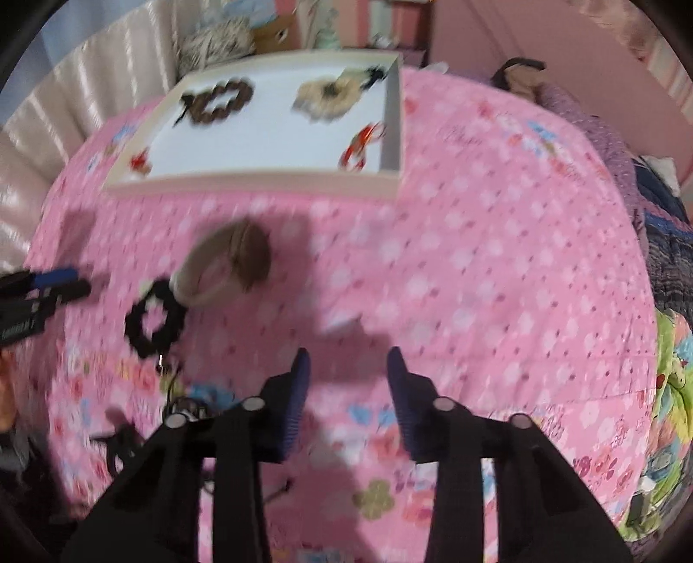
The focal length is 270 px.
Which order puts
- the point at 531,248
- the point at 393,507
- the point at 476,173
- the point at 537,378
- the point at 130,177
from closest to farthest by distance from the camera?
the point at 393,507
the point at 537,378
the point at 531,248
the point at 476,173
the point at 130,177

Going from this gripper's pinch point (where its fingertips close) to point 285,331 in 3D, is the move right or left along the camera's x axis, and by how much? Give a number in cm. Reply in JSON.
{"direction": "left", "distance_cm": 4.2}

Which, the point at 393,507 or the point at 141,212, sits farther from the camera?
the point at 141,212

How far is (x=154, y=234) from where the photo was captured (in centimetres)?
20.6

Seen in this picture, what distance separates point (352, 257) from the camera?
0.190m

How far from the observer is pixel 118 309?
0.182 metres

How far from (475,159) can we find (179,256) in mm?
281

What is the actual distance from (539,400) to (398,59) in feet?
1.282

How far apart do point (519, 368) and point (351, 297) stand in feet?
0.436

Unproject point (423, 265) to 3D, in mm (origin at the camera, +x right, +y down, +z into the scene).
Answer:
(55, -14, 185)

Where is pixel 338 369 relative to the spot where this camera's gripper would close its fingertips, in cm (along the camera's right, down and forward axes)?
(-0.6, 1.8, 3.5)

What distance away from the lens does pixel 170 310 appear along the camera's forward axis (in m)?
0.166

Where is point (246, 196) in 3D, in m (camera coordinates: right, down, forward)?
(-0.088, -0.077, 0.213)

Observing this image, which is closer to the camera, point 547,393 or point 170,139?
point 547,393

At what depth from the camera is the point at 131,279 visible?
19.1cm

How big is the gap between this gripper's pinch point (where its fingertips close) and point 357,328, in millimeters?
44

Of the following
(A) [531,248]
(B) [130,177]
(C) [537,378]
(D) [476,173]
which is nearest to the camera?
(C) [537,378]

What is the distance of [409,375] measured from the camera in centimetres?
9.8

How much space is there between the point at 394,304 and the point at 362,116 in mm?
203

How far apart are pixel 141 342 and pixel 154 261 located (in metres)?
0.078

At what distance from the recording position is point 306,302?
180 millimetres

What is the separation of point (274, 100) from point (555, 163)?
1.134ft

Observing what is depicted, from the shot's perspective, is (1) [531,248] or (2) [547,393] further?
(1) [531,248]

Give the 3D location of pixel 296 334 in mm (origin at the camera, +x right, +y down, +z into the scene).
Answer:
(-34, 33, 173)

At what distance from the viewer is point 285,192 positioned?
0.207 metres

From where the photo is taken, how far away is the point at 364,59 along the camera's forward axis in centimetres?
26.0

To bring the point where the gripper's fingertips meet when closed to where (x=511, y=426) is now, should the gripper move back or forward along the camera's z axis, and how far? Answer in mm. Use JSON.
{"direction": "back", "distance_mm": 66}
